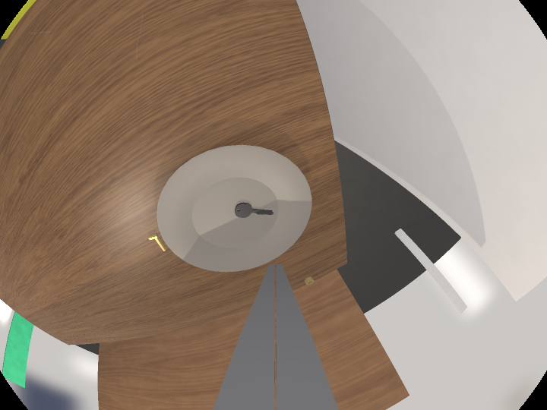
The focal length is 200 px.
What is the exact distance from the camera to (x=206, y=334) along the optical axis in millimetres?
638

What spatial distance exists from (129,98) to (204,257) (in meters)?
0.251

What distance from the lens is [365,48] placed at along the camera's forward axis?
0.427 meters

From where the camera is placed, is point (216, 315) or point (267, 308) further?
point (216, 315)

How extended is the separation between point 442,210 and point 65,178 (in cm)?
83.7

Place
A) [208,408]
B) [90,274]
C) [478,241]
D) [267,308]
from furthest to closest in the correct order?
1. [208,408]
2. [478,241]
3. [90,274]
4. [267,308]

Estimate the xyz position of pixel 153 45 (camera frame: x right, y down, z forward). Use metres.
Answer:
(-0.123, -0.162, 0.130)

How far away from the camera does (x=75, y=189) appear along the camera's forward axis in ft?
0.581

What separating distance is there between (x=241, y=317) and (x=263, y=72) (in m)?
0.752

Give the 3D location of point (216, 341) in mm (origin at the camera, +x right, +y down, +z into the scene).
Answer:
(-217, 516, 608)

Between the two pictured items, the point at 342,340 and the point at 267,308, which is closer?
the point at 267,308

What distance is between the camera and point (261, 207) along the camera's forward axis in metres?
0.285

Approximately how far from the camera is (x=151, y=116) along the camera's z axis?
174 millimetres

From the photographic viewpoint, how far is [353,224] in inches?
58.62

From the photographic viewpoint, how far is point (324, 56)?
642 mm

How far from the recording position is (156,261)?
0.291 m

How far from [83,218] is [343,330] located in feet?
2.341

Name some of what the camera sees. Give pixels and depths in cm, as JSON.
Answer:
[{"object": "plate", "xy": [215, 198], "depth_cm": 25.4}, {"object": "nut", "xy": [308, 280], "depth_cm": 44.5}, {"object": "hex key", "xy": [158, 241], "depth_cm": 26.2}]
